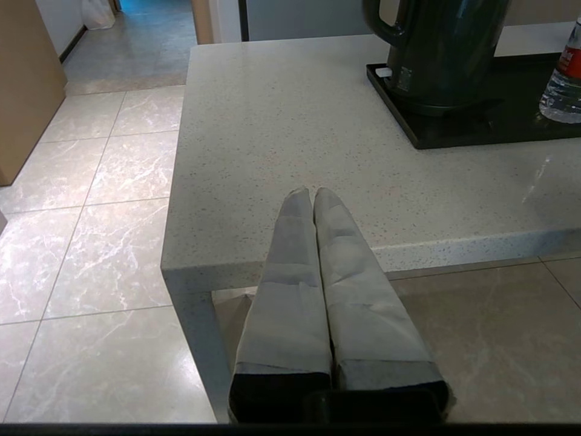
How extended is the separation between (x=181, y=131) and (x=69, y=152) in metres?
1.848

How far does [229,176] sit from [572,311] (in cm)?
135.8

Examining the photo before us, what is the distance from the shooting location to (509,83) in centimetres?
63.5

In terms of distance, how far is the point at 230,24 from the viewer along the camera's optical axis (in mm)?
1840

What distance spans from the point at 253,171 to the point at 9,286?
1364mm

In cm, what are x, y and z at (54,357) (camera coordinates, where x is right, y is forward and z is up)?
(-73.8, 117.5, -43.6)

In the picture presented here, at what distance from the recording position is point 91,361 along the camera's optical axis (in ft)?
3.830

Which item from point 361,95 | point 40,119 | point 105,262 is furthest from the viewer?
point 40,119

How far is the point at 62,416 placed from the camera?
1046 millimetres

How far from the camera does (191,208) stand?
0.415 metres

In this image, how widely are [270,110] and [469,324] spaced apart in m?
1.046

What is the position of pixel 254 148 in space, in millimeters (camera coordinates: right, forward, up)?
(-48, 505, 90)

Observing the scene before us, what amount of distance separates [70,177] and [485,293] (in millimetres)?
1885

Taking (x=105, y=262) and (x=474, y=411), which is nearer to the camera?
(x=474, y=411)

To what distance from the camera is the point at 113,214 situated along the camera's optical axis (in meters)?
1.669

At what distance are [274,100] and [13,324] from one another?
1.235m

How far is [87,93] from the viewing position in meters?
2.595

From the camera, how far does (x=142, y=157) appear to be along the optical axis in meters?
2.013

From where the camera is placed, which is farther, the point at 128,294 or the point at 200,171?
the point at 128,294

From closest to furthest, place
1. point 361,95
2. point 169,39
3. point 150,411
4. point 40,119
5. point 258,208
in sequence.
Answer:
point 258,208 < point 361,95 < point 150,411 < point 40,119 < point 169,39

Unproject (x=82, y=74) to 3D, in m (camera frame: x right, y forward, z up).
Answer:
(-1.550, 2.842, 1.068)

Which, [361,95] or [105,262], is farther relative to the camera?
[105,262]

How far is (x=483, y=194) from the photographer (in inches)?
17.22
